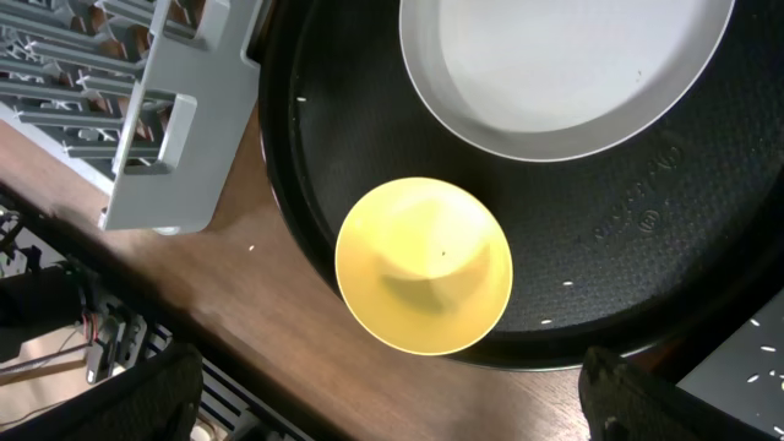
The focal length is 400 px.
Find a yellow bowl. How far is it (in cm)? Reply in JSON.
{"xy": [423, 256], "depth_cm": 30.7}
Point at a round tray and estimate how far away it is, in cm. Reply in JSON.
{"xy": [641, 224], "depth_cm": 26.0}
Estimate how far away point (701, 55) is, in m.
0.223
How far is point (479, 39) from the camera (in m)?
0.272
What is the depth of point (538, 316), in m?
0.290
